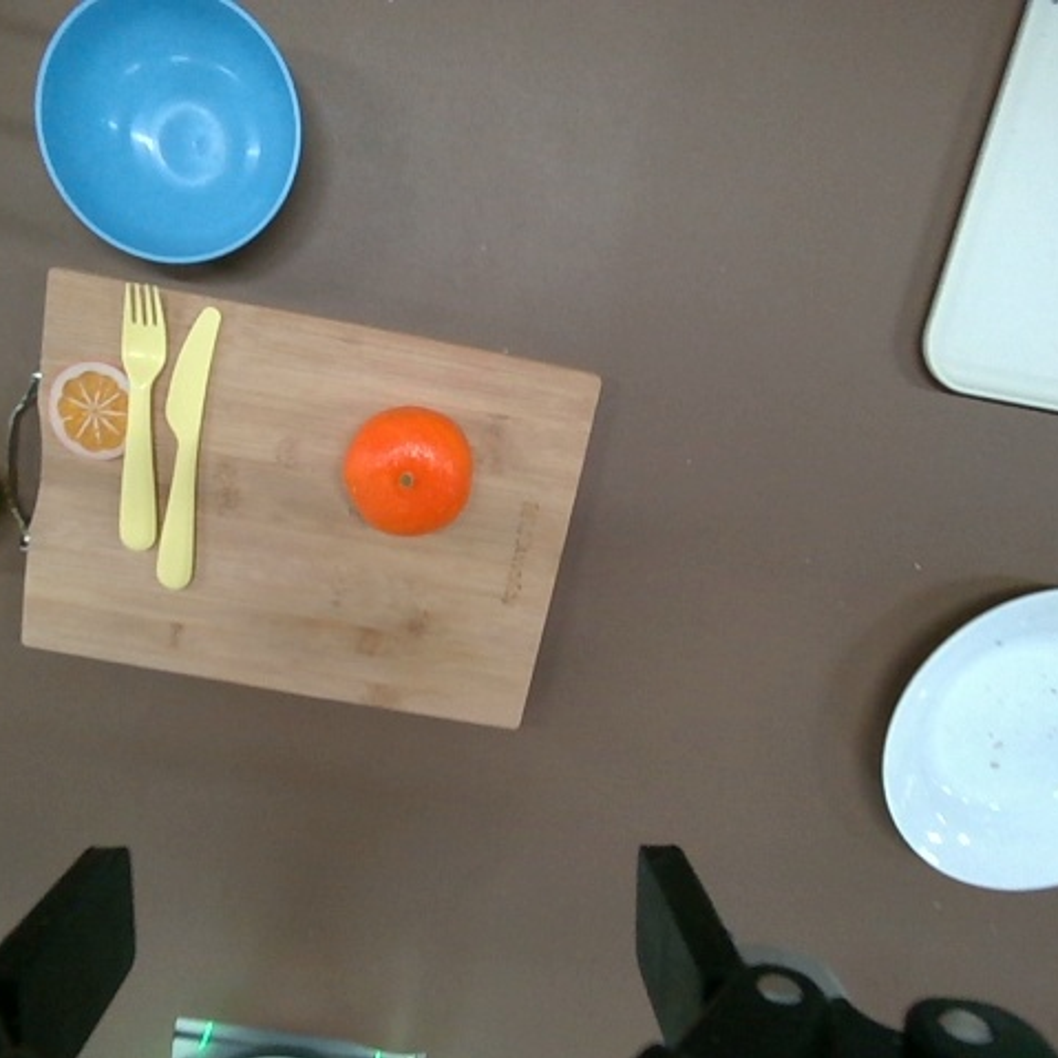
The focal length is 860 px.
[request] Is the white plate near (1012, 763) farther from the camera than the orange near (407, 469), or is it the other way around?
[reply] the white plate
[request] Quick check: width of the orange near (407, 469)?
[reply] 7.0 centimeters
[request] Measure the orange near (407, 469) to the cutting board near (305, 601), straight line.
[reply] 13.2 centimeters
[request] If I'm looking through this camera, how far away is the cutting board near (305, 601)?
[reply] 54.9 centimeters
